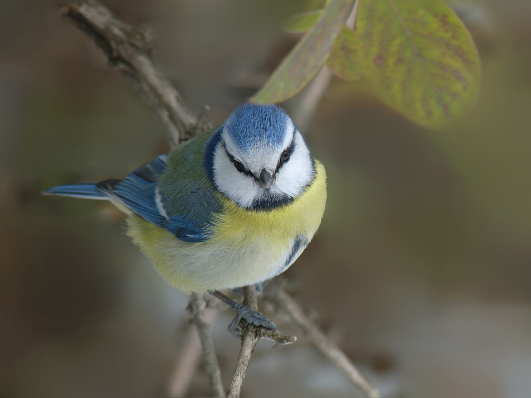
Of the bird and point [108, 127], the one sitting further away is point [108, 127].
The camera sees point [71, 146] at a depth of 0.283 m.
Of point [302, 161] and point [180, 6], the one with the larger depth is point [180, 6].
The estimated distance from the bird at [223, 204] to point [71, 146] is 0.099 m.
